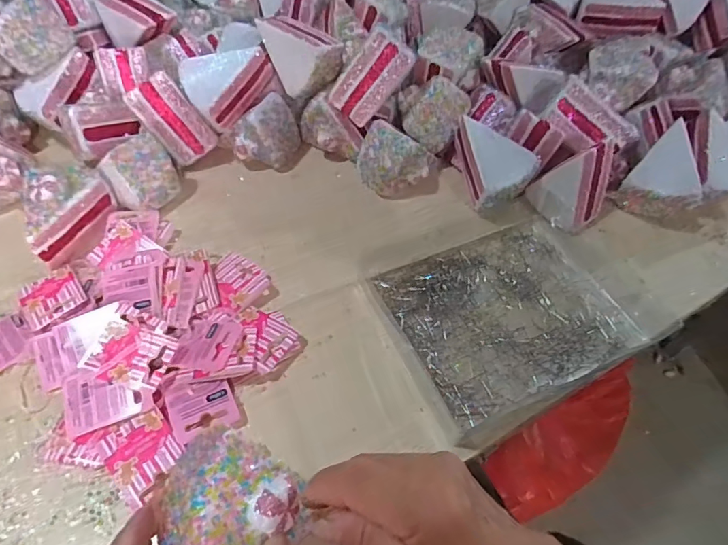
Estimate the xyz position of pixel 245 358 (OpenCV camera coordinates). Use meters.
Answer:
(-0.093, 0.068, 0.369)

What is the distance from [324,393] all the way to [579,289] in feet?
0.858

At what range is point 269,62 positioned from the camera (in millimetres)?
514

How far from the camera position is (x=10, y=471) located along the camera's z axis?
329 mm

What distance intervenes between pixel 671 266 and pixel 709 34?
1.213ft

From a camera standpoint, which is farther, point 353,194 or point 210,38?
point 210,38

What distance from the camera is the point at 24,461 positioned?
1.089ft

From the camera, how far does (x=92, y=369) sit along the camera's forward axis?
35.4cm

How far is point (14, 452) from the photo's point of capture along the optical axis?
1.102 ft

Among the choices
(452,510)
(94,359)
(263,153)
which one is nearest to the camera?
(452,510)

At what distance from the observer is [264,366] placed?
370 mm

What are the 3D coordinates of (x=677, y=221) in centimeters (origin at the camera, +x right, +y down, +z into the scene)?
(35.1, -5.7, 52.5)

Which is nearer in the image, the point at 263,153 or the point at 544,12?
the point at 263,153

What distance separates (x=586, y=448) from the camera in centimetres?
115.6

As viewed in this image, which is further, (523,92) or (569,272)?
(523,92)

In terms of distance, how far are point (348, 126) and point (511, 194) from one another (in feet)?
0.629

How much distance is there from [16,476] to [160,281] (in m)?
0.167

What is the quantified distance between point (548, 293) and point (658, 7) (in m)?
0.446

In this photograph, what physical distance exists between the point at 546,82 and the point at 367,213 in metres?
0.256

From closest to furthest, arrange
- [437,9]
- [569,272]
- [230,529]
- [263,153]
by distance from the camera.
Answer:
1. [230,529]
2. [569,272]
3. [263,153]
4. [437,9]

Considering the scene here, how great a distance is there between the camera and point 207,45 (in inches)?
23.08

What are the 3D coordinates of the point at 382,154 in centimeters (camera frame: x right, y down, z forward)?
(1.9, -12.3, 48.7)

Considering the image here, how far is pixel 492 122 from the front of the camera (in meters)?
0.527
